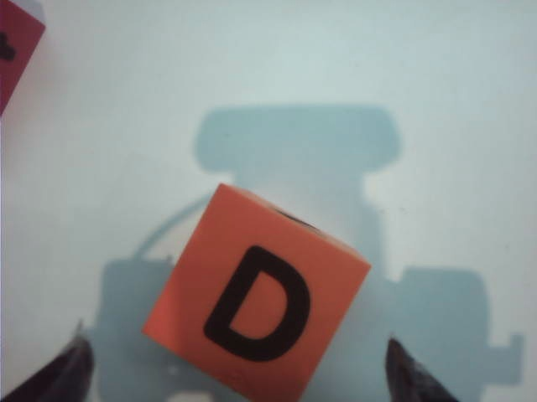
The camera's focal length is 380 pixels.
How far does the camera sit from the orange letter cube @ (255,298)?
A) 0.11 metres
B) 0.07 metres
A)

